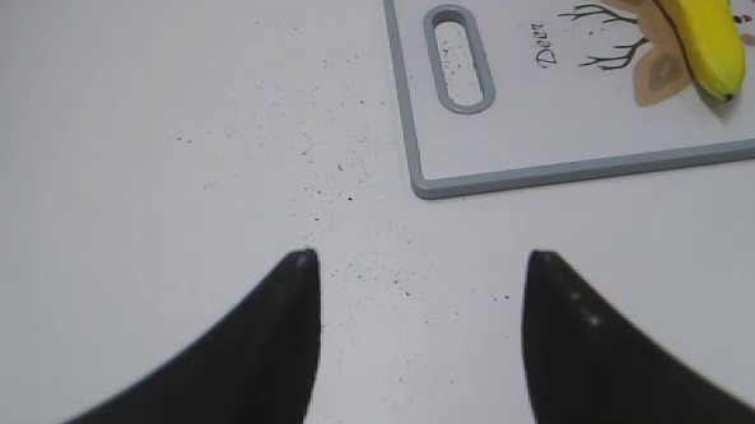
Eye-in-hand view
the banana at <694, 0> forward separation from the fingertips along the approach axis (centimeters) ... 34.0
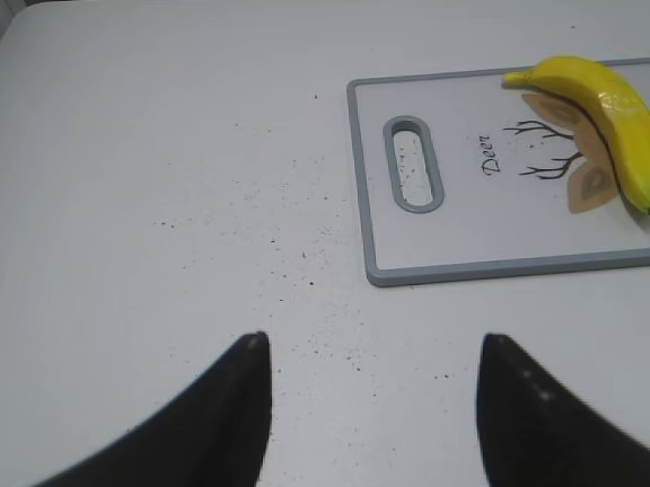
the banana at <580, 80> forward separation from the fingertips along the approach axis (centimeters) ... 38.3
